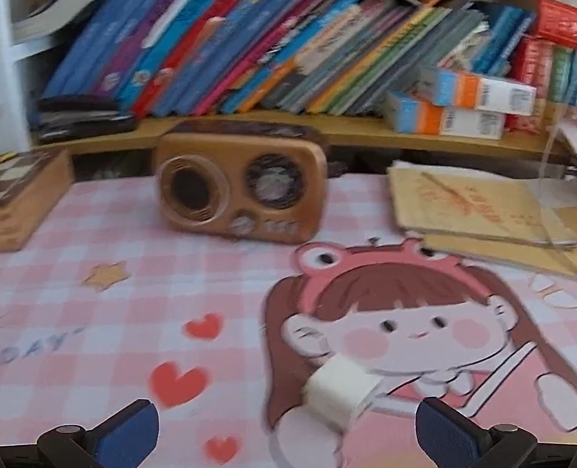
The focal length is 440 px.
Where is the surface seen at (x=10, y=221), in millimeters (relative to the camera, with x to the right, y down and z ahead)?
(-244, -19, 333)

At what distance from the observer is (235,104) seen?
534mm

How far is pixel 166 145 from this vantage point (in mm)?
328

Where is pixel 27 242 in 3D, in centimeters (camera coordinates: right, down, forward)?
(-24.3, 0.0, 35.9)

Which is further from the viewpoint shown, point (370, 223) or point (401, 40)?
point (401, 40)

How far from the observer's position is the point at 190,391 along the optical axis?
228 millimetres

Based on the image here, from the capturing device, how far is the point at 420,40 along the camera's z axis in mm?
500

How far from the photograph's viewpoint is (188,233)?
1.208ft

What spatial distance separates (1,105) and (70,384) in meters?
0.369

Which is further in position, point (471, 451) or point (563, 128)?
point (563, 128)

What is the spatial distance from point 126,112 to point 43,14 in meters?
0.168

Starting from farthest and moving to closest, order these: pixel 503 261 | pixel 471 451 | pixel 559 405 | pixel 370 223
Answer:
pixel 370 223 → pixel 503 261 → pixel 559 405 → pixel 471 451

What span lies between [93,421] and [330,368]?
132 millimetres

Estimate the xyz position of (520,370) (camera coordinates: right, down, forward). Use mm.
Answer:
(149, 83, 243)

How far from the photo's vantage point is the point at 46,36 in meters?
0.466

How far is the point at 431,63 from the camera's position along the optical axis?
512 millimetres

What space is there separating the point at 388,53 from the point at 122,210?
1.189 ft

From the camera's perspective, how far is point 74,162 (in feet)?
1.595

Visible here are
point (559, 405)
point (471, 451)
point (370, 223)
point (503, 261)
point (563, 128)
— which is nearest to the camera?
point (471, 451)

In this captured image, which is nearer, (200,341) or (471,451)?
(471,451)

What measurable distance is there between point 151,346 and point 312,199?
0.158 metres

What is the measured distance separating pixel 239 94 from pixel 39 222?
28.0cm

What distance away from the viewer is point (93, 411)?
8.32 inches
